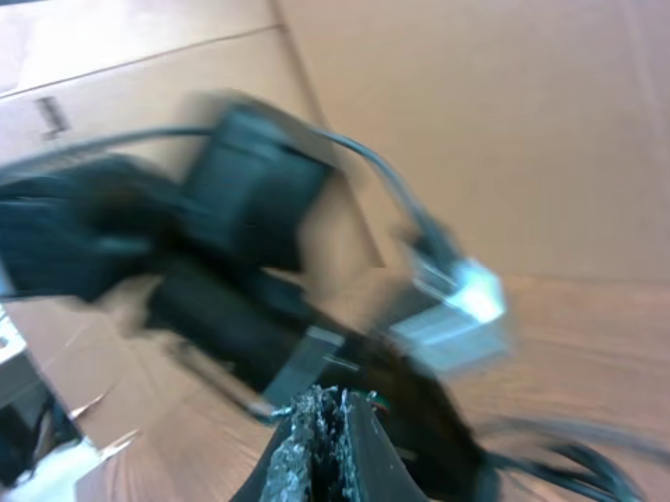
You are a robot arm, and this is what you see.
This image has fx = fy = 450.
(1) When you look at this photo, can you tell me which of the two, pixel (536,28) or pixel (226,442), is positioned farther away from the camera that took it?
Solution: Pixel (226,442), I'd say.
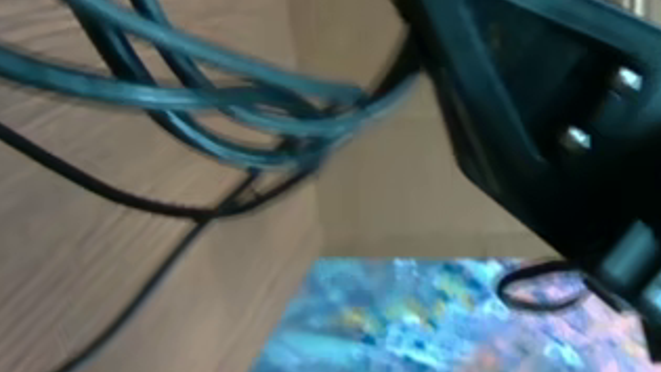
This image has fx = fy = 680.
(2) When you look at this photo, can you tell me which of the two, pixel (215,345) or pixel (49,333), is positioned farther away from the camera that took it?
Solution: Pixel (215,345), I'd say.
